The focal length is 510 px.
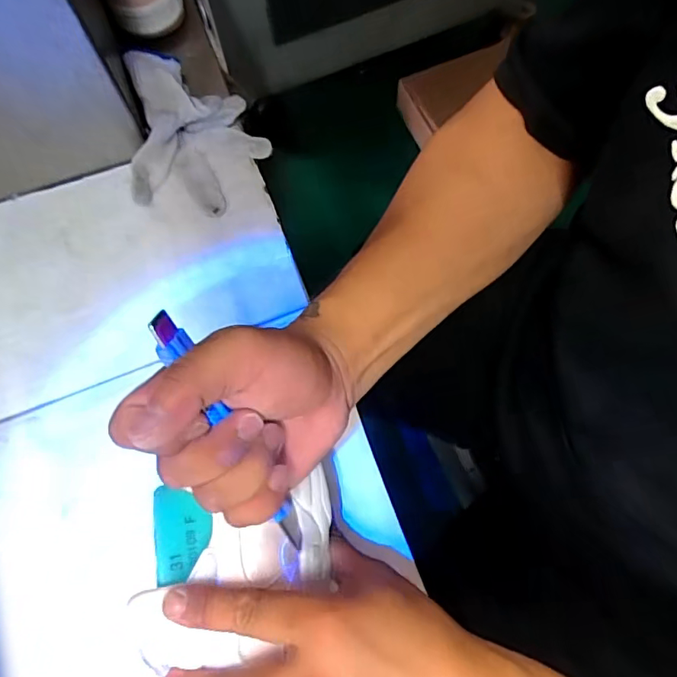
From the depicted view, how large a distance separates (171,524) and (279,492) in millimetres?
81

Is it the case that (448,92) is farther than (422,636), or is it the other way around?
(448,92)

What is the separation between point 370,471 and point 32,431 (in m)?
0.27

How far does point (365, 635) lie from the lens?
0.813 feet

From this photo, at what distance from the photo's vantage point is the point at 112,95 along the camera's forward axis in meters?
0.41

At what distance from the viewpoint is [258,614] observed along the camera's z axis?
25.9 centimetres

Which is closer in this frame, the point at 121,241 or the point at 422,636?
the point at 422,636

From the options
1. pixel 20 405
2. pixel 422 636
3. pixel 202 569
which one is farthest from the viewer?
pixel 20 405

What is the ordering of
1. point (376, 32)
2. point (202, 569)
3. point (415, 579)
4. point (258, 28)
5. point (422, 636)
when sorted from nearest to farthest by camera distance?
point (422, 636) < point (202, 569) < point (415, 579) < point (258, 28) < point (376, 32)

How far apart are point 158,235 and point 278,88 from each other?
1004mm

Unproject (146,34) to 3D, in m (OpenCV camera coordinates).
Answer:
(-0.191, -0.303, 0.512)

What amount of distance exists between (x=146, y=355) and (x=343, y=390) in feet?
0.69

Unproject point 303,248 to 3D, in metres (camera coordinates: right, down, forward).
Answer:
(-0.088, -0.223, 1.276)

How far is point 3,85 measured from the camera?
14.88 inches

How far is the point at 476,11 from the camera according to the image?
1.33 m

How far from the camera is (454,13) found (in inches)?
51.69

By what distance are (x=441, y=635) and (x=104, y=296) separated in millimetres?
360

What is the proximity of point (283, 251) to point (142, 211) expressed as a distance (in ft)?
0.44

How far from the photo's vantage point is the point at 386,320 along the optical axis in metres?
0.30

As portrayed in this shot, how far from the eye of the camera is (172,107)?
47.1cm

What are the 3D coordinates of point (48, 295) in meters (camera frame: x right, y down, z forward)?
(-0.246, -0.037, 0.435)

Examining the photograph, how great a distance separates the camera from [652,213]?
0.24 meters

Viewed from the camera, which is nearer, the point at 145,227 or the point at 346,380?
the point at 346,380
